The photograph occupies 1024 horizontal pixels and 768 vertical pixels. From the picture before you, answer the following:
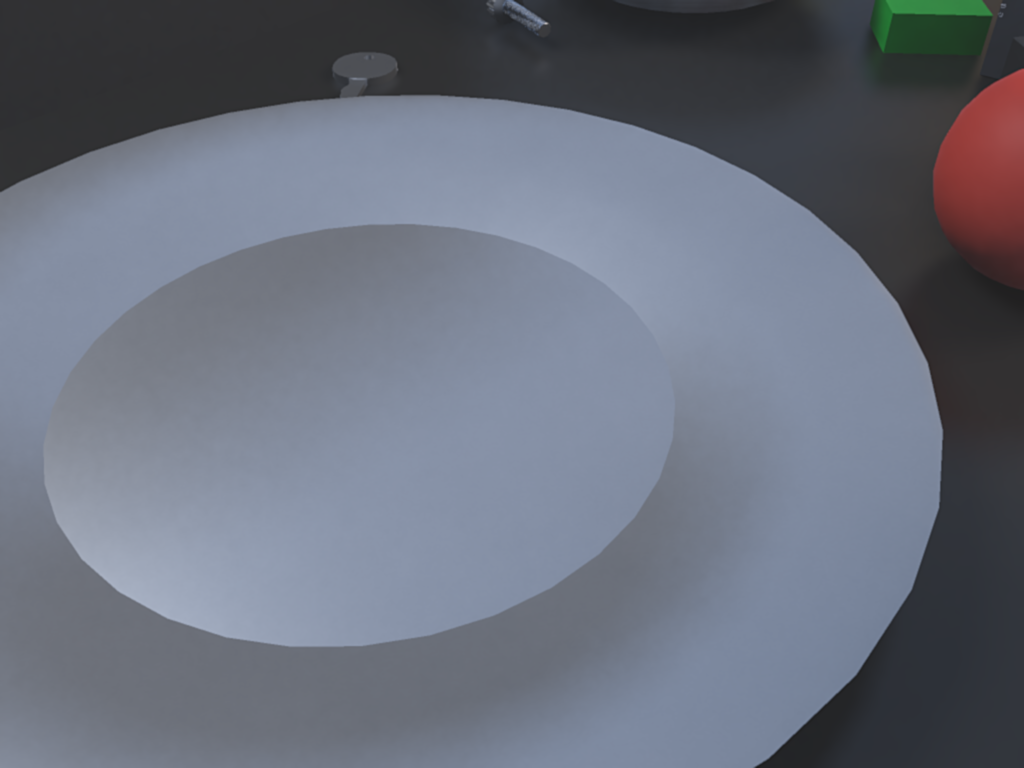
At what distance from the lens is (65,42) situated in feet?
2.284

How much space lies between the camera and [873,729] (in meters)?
0.175

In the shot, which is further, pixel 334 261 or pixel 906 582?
pixel 334 261

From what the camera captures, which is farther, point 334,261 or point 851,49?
point 851,49

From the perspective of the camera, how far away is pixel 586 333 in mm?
254

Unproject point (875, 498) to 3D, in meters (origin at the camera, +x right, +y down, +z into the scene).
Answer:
(0.070, 0.022, 0.194)

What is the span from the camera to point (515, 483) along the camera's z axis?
0.704ft

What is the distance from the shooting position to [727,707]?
0.160m

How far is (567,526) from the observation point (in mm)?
205

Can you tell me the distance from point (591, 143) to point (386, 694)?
18.8 centimetres

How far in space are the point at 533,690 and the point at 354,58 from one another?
0.936 ft

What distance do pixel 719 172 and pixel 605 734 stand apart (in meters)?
0.177

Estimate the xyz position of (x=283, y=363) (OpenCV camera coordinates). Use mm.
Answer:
(-56, -5, 245)

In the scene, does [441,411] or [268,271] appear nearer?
[441,411]

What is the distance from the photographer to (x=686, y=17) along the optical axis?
0.422m

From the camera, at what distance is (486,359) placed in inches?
9.69

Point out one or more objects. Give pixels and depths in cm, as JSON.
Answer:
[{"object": "key", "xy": [363, 72], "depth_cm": 37.5}, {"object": "bolt", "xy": [517, 14], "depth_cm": 40.4}]

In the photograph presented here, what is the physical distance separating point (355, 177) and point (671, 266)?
0.101m
